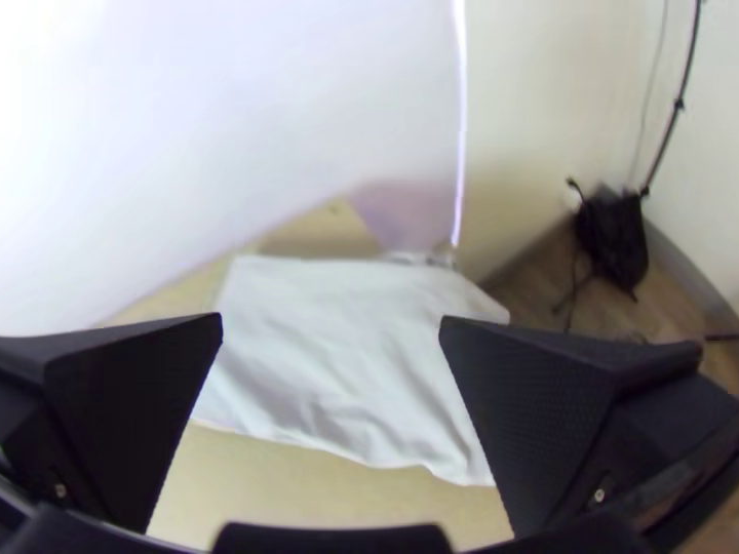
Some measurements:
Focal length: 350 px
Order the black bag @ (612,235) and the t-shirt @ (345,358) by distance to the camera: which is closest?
The t-shirt
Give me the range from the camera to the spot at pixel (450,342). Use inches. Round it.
About 4 in
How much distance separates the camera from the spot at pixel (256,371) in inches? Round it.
About 13 in
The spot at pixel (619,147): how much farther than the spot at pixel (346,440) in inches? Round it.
About 33 in
